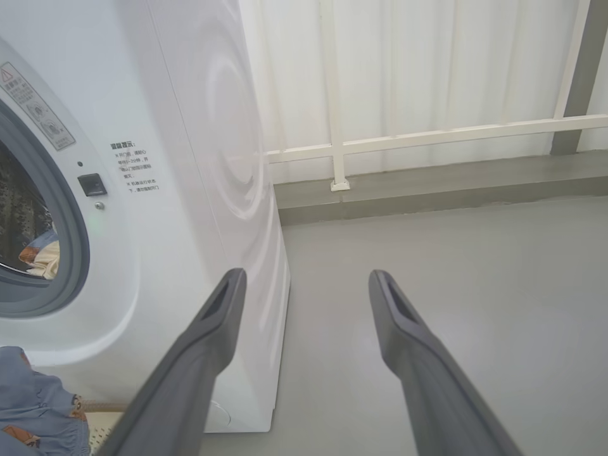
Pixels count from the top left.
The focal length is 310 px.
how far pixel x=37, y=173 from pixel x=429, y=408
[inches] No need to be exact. Somewhere around 16 inches.
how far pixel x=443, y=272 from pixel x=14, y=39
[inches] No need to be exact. Somewhere around 35 inches.
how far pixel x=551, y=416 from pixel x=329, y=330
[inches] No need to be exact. Somewhere around 17 inches.
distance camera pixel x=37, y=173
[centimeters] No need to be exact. Depth: 31 centimeters.
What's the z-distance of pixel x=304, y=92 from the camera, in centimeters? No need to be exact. The depth is 120 centimeters.
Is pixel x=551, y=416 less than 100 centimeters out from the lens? Yep
